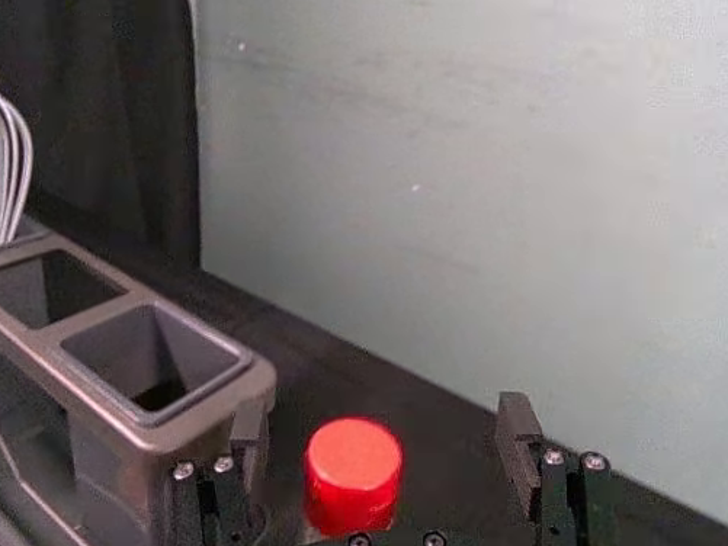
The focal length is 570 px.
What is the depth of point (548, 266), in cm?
70.4
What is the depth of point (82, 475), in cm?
23.8
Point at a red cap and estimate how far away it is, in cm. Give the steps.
Location: (352, 455)
Endpoints: (307, 477), (398, 477)
Size in the image = 398 − 307 = 91 px
Physical size ≈ 2.7 cm
Distance from the camera = focal length × physical size ÷ size in the image = 570 × 2.7 ÷ 91 = 16.9 cm
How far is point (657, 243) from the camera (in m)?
0.627
